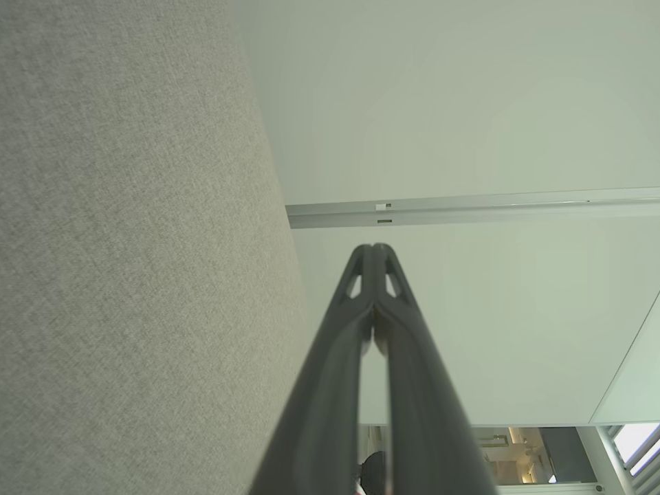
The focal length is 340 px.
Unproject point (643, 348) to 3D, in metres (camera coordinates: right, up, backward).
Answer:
(0.969, -0.316, -0.929)

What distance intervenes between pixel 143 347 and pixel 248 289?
0.438 ft

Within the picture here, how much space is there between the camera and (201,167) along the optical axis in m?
0.261

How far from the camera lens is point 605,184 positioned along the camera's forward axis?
0.667 metres

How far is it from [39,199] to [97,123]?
50 mm

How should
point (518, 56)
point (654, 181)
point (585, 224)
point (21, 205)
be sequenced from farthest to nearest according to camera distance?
point (585, 224), point (654, 181), point (518, 56), point (21, 205)

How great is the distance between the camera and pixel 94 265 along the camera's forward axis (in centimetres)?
17.2

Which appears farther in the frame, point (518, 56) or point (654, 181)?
point (654, 181)

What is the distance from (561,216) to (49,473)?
90.8 centimetres

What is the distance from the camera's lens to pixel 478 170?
0.702 meters

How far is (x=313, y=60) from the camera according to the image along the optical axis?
24.49 inches

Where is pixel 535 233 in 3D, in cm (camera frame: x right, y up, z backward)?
(51.0, 3.5, -77.8)

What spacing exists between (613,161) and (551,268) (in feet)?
1.012

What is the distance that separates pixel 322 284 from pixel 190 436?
2.354 feet

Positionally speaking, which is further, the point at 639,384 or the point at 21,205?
the point at 639,384

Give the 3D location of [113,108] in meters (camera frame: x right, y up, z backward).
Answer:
(-0.115, 0.075, -0.184)

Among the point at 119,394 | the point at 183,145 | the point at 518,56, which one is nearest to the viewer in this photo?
the point at 119,394

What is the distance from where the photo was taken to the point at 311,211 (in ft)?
2.691

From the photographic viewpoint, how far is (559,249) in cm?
79.5

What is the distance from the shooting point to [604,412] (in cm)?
115.8

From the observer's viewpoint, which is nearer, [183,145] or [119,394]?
[119,394]

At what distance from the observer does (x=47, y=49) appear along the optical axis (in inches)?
5.88

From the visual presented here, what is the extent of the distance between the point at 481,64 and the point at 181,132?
578mm
